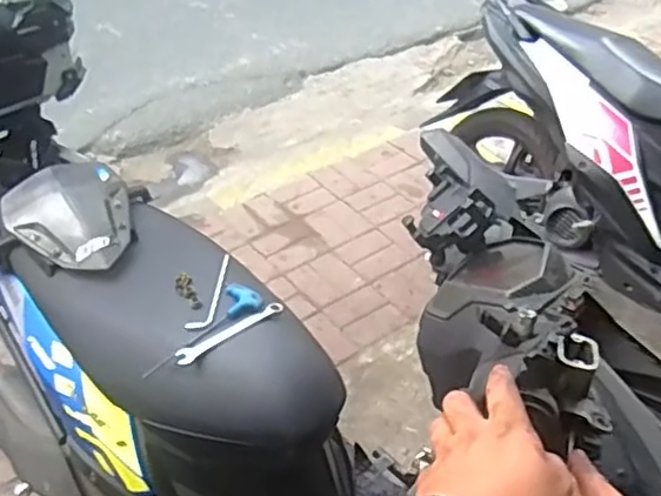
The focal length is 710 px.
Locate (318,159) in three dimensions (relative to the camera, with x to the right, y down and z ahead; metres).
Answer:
(-0.051, -0.367, 2.928)

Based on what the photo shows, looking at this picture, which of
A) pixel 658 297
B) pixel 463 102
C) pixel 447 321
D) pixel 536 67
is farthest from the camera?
pixel 463 102

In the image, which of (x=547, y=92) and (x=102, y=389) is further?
(x=547, y=92)

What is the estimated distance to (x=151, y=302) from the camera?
3.582 feet

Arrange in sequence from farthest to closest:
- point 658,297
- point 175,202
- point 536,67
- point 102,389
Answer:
point 175,202, point 536,67, point 658,297, point 102,389

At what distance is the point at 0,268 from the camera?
4.094 feet

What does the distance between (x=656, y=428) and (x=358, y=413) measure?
1.31 m

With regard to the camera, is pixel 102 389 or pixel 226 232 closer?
pixel 102 389

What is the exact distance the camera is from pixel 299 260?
2412 mm

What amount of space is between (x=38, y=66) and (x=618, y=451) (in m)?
1.14

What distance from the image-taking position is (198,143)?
290.3 cm

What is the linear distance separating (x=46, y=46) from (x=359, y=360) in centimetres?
121.2

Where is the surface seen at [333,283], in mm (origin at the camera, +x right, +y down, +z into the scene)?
(10, 117, 2318)

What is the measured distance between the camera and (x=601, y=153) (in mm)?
1831

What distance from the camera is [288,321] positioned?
1078 millimetres

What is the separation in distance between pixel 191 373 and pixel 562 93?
1369mm

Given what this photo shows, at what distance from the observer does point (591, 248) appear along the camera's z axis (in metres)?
1.95

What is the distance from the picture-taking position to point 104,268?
3.760 feet

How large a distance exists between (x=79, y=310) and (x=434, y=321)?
0.66m

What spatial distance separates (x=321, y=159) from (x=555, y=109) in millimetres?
1202

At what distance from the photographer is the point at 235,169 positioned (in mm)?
2839

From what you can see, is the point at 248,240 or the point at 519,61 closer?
the point at 519,61

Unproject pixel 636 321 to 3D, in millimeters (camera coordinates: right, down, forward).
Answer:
(914, 219, 2116)
